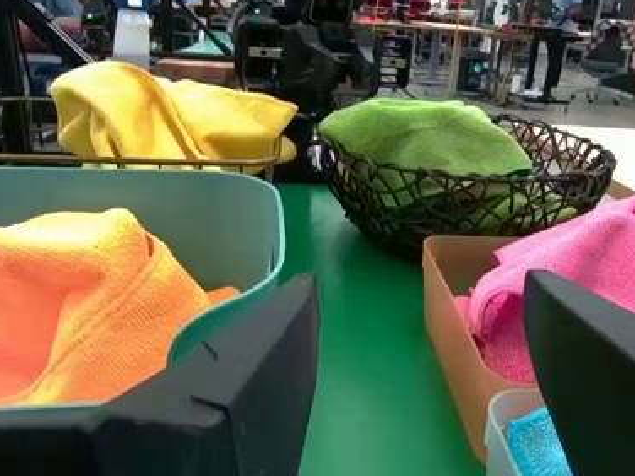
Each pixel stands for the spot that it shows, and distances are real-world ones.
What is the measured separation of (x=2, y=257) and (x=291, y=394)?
27.8 centimetres

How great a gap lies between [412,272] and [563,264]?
0.234 m

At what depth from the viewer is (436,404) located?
1.153 ft

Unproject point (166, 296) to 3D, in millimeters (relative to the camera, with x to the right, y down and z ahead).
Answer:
(-82, 32, 310)

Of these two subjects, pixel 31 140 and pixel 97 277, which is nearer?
pixel 97 277

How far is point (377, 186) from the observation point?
50.5 centimetres

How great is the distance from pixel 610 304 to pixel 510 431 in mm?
188

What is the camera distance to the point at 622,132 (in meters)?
1.137

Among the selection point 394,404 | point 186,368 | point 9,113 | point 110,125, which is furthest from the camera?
point 9,113

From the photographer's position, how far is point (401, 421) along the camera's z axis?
0.336 meters

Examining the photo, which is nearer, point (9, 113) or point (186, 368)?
point (186, 368)

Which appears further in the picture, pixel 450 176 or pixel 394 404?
pixel 450 176

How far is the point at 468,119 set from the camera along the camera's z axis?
467 millimetres

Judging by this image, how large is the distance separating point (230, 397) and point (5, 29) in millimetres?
789

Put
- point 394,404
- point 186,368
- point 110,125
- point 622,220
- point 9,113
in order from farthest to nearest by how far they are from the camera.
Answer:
point 9,113, point 110,125, point 394,404, point 622,220, point 186,368

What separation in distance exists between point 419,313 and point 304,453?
17.7cm

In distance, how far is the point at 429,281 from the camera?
0.419 meters

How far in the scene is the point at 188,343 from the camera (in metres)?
0.228

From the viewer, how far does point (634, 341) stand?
0.070 metres

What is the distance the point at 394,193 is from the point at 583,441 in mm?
421

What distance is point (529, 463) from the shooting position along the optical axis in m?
0.233

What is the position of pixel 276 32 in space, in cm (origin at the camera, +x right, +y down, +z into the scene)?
(-4.0, -20.3, 53.7)

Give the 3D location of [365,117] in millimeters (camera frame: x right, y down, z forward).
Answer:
(45, -111, 496)
